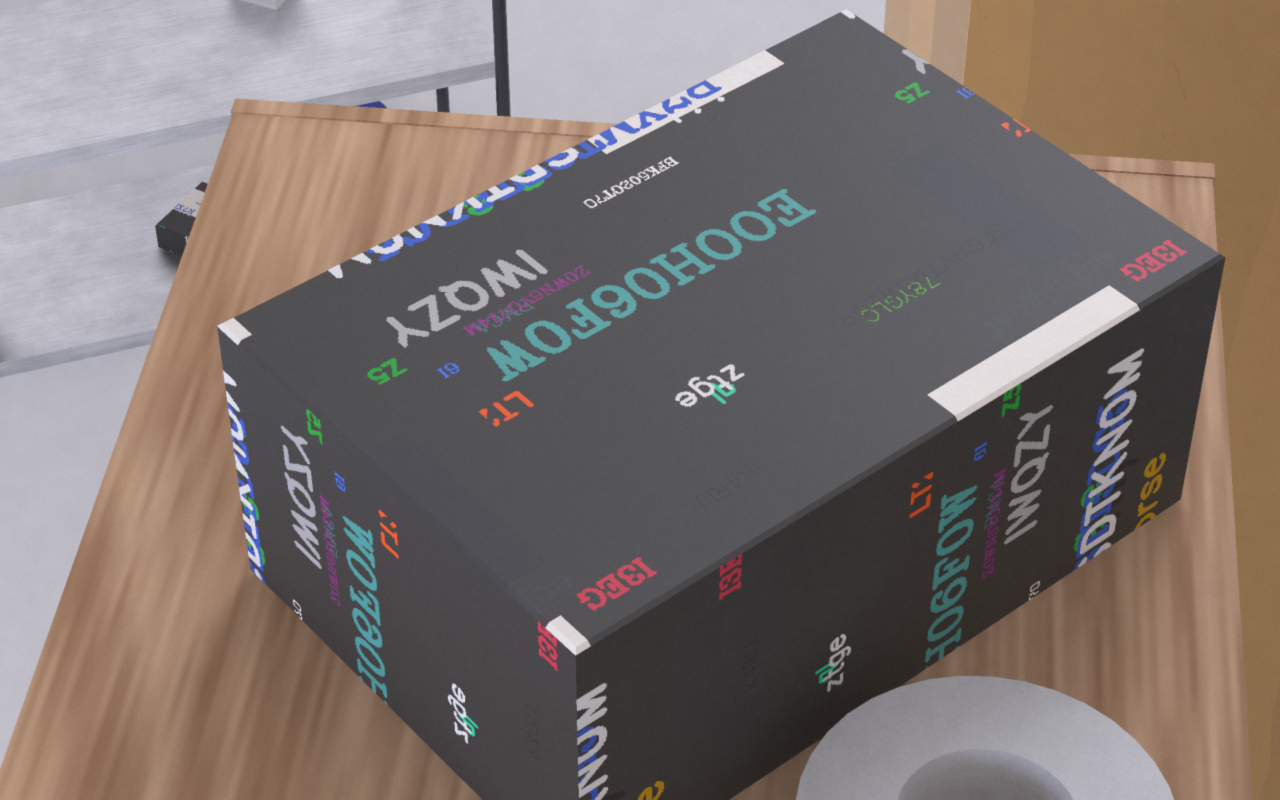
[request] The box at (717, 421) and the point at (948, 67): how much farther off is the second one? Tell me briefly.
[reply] Close to 873 millimetres.
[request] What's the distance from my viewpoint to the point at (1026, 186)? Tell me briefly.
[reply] Roughly 538 millimetres from the viewpoint.
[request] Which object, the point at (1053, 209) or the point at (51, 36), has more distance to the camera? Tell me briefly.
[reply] I'd go with the point at (51, 36).
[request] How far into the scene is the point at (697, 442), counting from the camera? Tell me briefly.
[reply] Looks like 486 millimetres.
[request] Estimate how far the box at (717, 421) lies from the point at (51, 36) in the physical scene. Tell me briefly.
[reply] roughly 1914 millimetres
